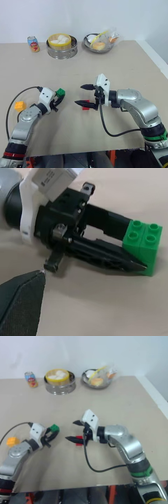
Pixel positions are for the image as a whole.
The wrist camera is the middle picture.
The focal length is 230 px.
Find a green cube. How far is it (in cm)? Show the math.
Position in the image: (143, 245)
Opposite edges: (122, 243), (157, 251)
Size in pixels = √((157 − 122)² + (251 − 243)²) = 36 px
True size ≈ 3.2 cm
Distance = focal length × true size ÷ size in pixels = 230 × 3.2 ÷ 36 = 20.4 cm
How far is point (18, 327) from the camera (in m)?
0.070
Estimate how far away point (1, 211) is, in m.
0.213
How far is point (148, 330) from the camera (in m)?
0.175
